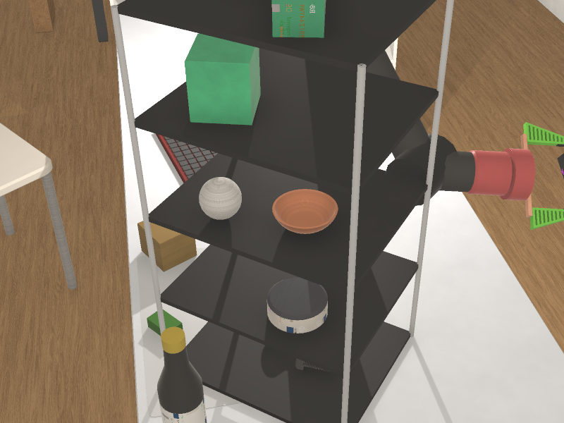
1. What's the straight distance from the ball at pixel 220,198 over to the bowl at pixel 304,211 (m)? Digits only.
0.12
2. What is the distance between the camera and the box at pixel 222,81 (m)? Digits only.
0.94
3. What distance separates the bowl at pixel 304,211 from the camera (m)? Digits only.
1.07
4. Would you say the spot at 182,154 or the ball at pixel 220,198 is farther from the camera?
spot at 182,154
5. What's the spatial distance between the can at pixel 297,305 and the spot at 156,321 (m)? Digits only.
0.32
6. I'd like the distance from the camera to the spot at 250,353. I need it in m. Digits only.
1.28
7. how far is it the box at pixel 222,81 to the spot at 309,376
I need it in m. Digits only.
0.52
